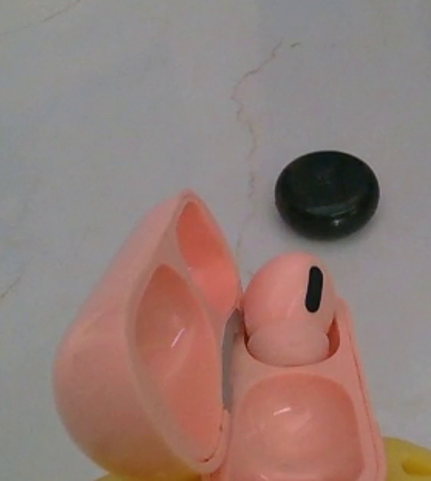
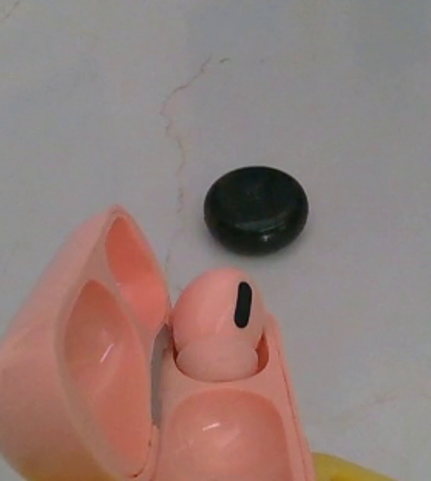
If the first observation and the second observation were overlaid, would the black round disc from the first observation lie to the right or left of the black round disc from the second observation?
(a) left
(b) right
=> (b) right
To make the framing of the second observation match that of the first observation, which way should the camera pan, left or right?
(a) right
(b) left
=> (b) left
